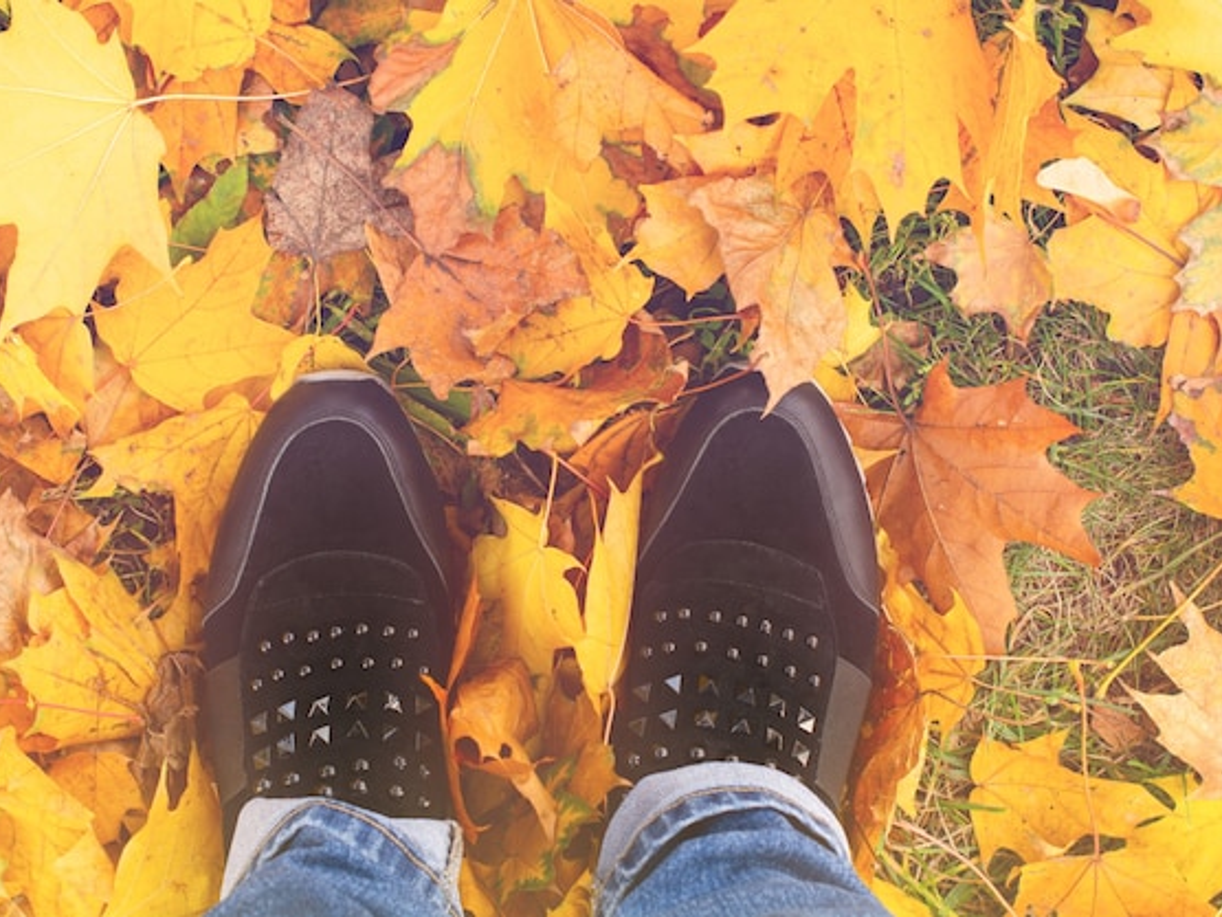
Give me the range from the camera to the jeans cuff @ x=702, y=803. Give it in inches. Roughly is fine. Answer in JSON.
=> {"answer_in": 24}
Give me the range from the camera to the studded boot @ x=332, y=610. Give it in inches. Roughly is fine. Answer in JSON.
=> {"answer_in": 27}
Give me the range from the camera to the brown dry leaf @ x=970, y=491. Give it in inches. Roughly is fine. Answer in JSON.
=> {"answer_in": 25}
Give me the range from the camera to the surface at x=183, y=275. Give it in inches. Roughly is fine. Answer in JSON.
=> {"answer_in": 25}
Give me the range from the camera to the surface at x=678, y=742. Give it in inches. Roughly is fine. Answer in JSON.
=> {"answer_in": 26}
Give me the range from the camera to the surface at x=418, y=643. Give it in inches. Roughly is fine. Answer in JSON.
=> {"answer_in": 26}
